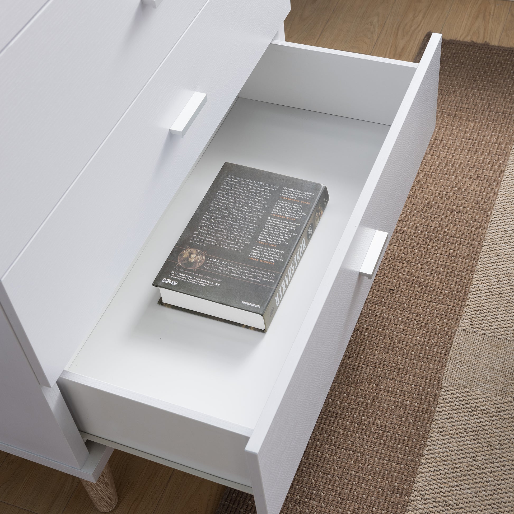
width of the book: 13.1 cm
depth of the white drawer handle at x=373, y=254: 103.6 cm
